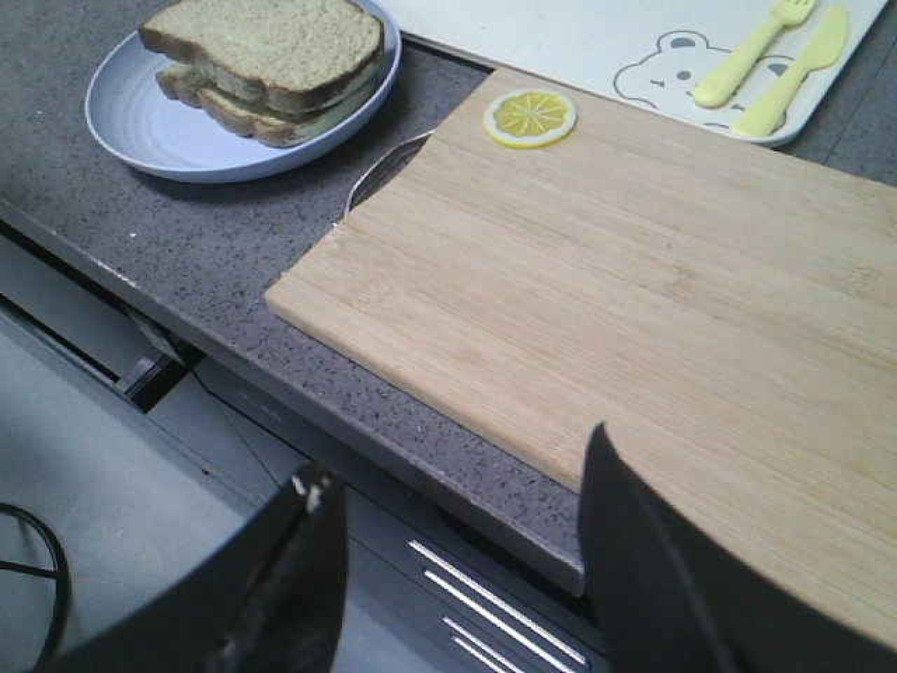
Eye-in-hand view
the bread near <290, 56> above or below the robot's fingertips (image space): above
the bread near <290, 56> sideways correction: 105 mm left
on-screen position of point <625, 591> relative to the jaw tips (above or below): below
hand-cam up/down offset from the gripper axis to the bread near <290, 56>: 73 mm up
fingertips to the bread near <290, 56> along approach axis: 383 mm
